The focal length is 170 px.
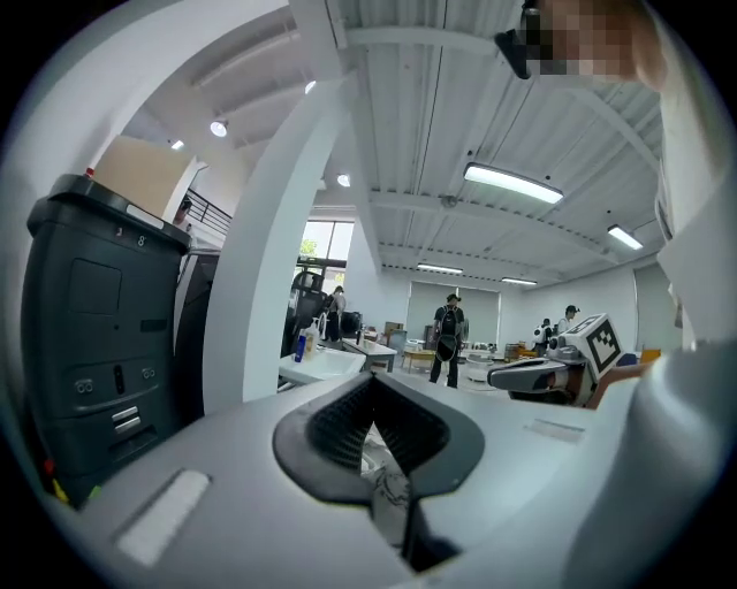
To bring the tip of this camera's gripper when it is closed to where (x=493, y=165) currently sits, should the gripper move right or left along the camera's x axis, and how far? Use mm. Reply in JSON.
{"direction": "right", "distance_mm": 1329}

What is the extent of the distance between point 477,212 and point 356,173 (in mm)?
1708

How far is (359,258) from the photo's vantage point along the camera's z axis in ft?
17.133

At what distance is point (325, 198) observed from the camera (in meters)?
5.321

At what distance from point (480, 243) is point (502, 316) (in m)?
2.578

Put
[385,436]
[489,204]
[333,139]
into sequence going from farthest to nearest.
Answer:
[489,204] → [333,139] → [385,436]

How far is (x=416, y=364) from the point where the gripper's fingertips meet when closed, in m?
4.150

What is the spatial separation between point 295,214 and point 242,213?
0.685ft

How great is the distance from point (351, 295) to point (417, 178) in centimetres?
378.3

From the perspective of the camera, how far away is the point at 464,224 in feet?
8.726

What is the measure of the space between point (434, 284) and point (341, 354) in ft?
13.139

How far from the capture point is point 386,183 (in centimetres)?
210.2

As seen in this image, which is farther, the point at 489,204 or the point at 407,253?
the point at 407,253

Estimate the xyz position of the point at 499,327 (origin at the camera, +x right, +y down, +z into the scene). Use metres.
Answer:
(3.704, 1.059, 4.276)

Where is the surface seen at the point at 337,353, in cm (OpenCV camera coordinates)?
(-28.0, 55.2, 144.9)

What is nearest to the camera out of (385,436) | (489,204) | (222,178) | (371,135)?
(385,436)

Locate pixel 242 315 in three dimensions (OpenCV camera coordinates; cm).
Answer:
(-41.0, 8.1, 48.2)

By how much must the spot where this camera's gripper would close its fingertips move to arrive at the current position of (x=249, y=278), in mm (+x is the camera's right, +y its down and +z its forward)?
(-400, -91, 388)

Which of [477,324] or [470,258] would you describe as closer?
[470,258]

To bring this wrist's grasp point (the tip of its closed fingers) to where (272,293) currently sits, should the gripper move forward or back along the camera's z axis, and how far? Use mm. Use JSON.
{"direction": "forward", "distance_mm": 465}

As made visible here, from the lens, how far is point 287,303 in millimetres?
679

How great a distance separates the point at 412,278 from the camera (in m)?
4.927

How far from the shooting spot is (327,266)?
5731 mm

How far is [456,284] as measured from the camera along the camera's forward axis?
15.123ft

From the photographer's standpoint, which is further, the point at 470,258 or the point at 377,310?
the point at 377,310

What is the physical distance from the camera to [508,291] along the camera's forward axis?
425.5cm

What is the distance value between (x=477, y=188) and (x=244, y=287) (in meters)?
2.554
